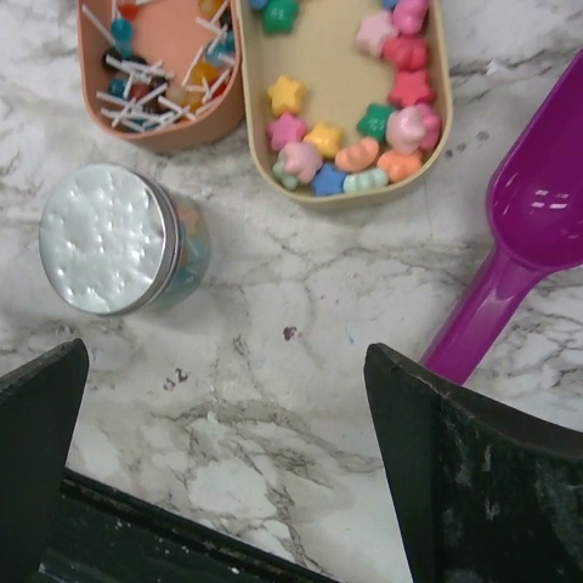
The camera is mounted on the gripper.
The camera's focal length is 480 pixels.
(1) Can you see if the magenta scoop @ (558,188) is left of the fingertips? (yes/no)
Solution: no
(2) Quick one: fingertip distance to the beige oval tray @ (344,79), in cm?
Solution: 20.6 cm
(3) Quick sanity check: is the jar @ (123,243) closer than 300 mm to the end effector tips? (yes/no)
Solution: yes
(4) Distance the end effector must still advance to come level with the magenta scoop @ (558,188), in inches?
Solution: 4.2 in
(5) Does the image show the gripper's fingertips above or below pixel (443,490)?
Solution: above
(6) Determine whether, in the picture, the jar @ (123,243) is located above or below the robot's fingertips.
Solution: above
